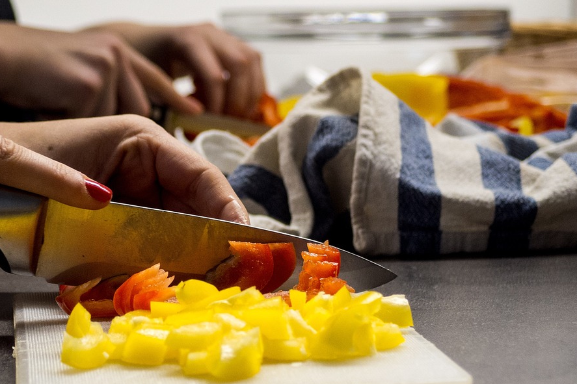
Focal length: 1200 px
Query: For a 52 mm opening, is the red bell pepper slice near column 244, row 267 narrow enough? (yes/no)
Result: yes
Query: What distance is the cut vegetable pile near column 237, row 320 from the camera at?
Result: Close to 513 mm.
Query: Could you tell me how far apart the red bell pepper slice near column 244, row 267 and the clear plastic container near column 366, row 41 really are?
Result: roughly 515 mm
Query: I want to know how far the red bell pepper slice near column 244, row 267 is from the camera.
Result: That's 601 mm.
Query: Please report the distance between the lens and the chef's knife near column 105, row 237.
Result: Around 601 mm.
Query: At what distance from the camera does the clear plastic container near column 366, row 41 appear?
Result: The depth is 1073 mm.
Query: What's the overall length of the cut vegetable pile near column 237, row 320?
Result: 149 mm or so.
